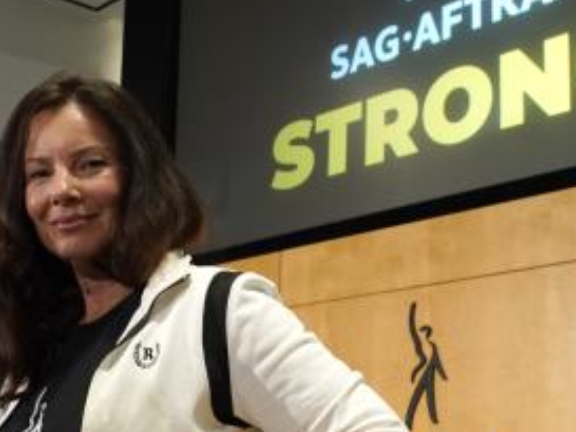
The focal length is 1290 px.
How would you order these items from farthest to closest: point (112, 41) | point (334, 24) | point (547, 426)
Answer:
point (112, 41), point (334, 24), point (547, 426)

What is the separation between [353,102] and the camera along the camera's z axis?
4.80 metres

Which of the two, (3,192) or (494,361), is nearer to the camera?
(3,192)

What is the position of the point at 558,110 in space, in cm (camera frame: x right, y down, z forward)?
(82, -32, 409)

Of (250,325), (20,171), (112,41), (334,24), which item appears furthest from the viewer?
(112,41)

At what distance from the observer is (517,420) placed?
13.0ft

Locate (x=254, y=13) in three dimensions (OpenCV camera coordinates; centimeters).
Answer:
(-14, -84, 537)

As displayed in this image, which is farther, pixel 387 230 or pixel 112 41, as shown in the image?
pixel 112 41

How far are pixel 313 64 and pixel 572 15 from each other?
119 cm

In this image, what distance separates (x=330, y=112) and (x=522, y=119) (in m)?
0.91

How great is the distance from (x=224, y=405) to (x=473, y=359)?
295 centimetres

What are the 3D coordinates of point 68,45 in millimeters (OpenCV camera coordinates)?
(-1344, -1052, 7828)

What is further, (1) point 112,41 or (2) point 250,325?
(1) point 112,41

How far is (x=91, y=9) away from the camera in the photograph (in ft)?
26.1

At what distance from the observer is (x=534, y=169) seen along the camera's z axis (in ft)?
13.6

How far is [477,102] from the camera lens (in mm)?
4351

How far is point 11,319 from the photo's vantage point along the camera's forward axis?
1.47m

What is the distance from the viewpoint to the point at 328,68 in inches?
195

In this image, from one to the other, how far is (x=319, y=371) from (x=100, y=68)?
6965 mm

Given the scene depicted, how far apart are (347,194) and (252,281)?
3.43m

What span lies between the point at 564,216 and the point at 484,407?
0.63 m

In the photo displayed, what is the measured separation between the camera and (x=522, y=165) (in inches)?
164

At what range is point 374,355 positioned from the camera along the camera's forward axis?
4.43m
